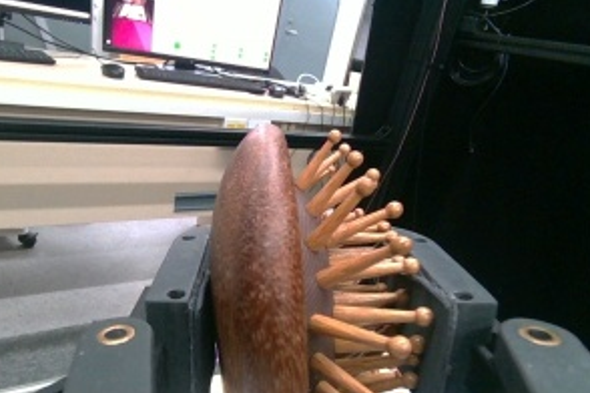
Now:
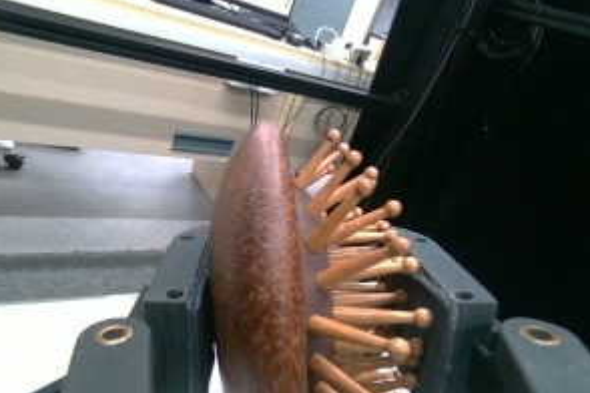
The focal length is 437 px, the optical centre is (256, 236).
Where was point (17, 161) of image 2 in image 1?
[30, 239]
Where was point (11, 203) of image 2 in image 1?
[28, 282]
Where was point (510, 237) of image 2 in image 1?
[513, 253]
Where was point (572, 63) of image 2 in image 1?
[542, 82]
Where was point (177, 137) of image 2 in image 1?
[178, 199]
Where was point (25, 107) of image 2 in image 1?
[32, 194]
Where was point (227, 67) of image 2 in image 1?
[216, 135]
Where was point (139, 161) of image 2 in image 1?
[146, 220]
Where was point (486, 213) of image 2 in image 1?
[486, 232]
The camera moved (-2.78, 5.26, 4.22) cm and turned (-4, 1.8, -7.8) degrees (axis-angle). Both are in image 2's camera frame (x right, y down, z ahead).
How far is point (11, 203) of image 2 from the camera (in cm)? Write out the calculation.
Match in image 1: (28, 282)
Lens distortion: small
With the camera's turn undone = (28, 282) rotated by (4, -1.8, 7.8) degrees = (9, 219)
Parallax in y = 219 - 203 = 16 px
Pixels from centre = 219 - 236 = -17 px
Depth = (focal length * move down - pixels from centre * move ahead) / parallax = (437 * 5.26 - (-17) * 4.22) / 16 = (2298.62 - (-71.74)) / 16 = 2370.36 / 16 = 148.1 cm
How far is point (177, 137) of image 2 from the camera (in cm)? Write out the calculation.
Match in image 1: (178, 199)
Lens distortion: small
With the camera's turn undone = (178, 199) rotated by (4, -1.8, 7.8) degrees = (171, 156)
Parallax in y = 156 - 137 = 19 px
Pixels from centre = 156 - 236 = -80 px
Depth = (focal length * move down - pixels from centre * move ahead) / parallax = (437 * 5.26 - (-80) * 4.22) / 19 = (2298.62 - (-337.6)) / 19 = 2636.22 / 19 = 138.7 cm
